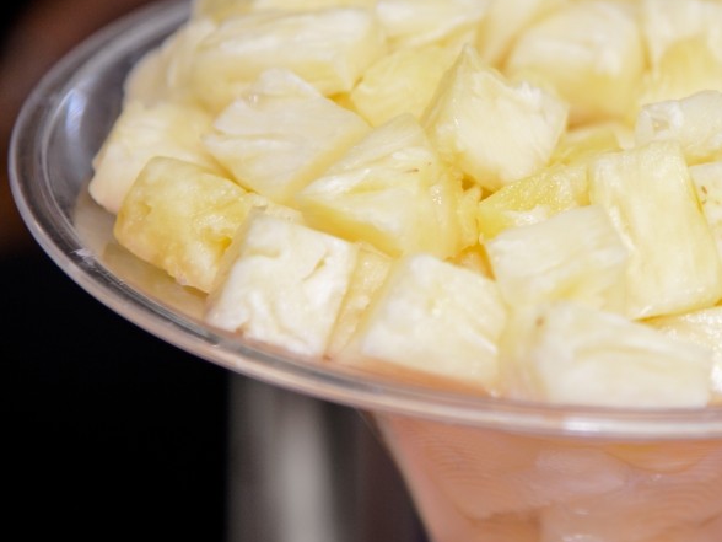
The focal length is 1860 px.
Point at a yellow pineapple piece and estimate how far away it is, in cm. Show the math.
Location: (391, 194)
Endpoints: (310, 182), (473, 225)
Apparent size = √((473 − 310)² + (225 − 182)²) = 169 px
True size ≈ 3.1 cm
Depth = focal length × true size / apparent size = 1860 × 3.1 / 169 = 34.1 cm
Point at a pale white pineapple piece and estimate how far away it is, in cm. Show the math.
Location: (602, 360)
Endpoints: (504, 345), (710, 377)
Apparent size = √((710 − 504)² + (377 − 345)²) = 208 px
True size ≈ 3.5 cm
Depth = focal length × true size / apparent size = 1860 × 3.5 / 208 = 31.3 cm
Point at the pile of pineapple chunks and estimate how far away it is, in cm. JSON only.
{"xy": [591, 162], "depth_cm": 35.1}
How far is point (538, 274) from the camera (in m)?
0.330
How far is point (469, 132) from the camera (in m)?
0.356
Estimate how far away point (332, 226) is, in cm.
34.8
